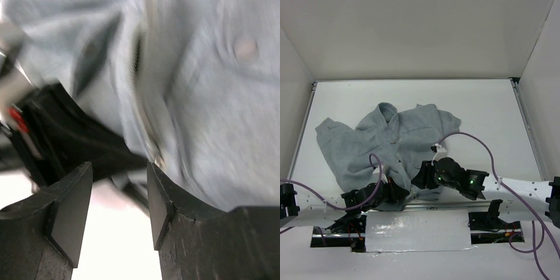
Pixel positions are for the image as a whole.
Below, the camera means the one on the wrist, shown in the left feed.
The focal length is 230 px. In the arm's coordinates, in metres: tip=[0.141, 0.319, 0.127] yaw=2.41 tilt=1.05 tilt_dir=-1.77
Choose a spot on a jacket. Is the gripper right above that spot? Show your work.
Jacket: at (216, 105)
Going straight down, the gripper lands at: (186, 156)
Gap right in the picture ≈ 0.025 m
Gap up in the picture ≈ 0.048 m
Picture right, in the arm's axes = (cos(yaw), sin(yaw)) = (cos(2.41), sin(2.41)) = (-0.744, 0.668)
Picture up, in the arm's axes = (-sin(yaw), cos(yaw)) = (-0.668, -0.744)
Move = gap right · picture right + gap up · picture up = 0.025 · (-0.744, 0.668) + 0.048 · (-0.668, -0.744) = (-0.051, -0.019) m
New position = tip + move = (0.141, 0.319) + (-0.051, -0.019) = (0.090, 0.300) m
Distance to move = √((-0.051)² + (-0.019)²) = 0.054 m
Lined up (within 0.02 m)? 0.054 ≥ 0.02, so no
